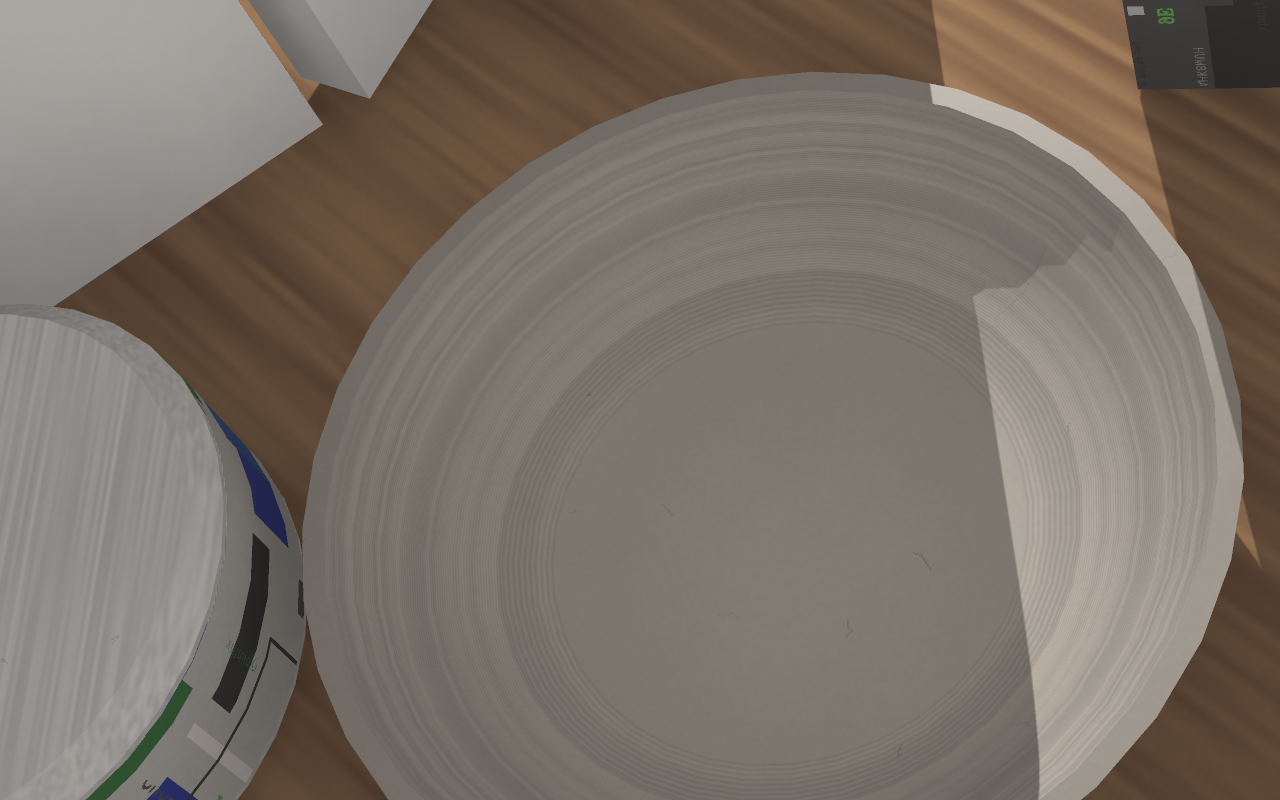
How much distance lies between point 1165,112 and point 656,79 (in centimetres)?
7.7

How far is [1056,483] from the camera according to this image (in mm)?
300

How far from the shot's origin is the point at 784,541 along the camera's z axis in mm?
309

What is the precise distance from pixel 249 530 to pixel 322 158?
80 millimetres

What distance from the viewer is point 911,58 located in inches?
13.59

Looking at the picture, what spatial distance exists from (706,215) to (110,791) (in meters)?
0.112

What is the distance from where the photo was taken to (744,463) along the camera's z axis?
0.316 meters

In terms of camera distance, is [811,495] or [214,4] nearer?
[811,495]

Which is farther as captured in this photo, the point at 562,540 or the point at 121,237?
the point at 121,237

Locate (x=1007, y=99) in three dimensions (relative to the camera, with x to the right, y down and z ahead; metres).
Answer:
(0.053, -0.043, 0.337)

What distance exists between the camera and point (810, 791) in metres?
0.290

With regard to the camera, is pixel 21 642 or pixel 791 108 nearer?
pixel 21 642

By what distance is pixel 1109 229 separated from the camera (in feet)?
0.977

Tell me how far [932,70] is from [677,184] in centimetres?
4.5

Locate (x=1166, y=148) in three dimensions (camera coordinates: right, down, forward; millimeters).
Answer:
(73, -35, 325)

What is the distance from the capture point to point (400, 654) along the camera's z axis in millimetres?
303

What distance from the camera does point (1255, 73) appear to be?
12.68 inches

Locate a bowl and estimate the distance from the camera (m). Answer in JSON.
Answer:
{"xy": [778, 465], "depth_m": 0.314}
